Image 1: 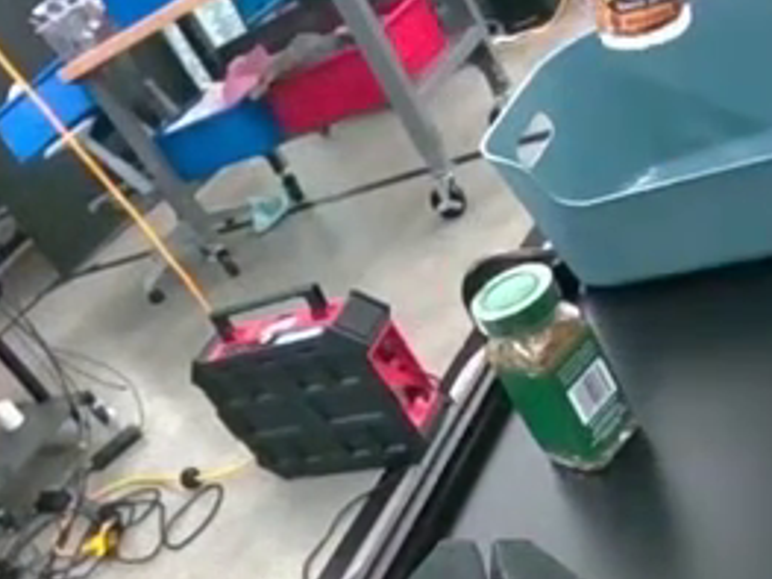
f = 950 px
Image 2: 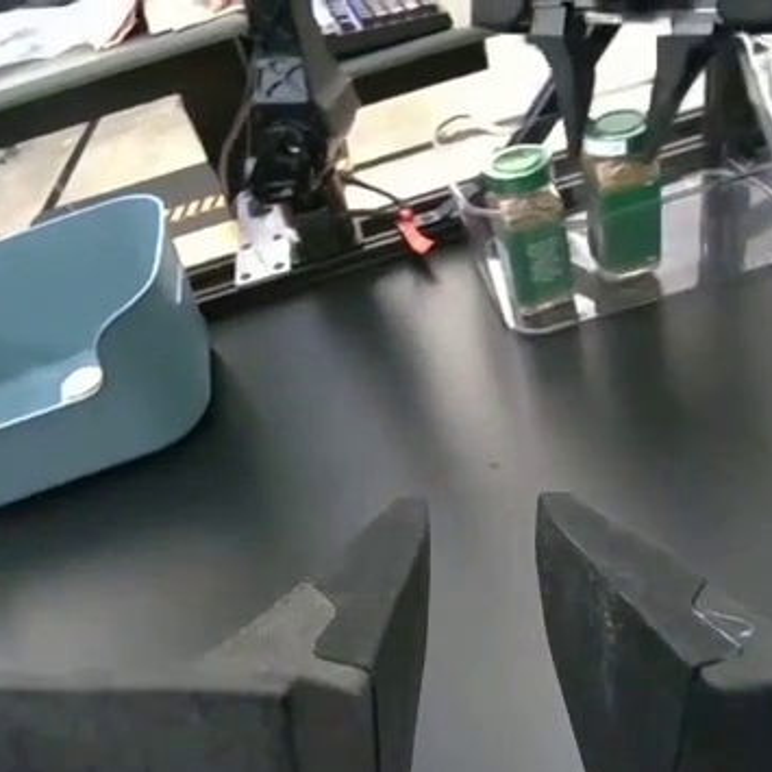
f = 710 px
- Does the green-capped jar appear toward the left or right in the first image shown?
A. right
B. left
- A. right
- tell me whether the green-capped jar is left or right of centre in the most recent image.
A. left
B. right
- B. right
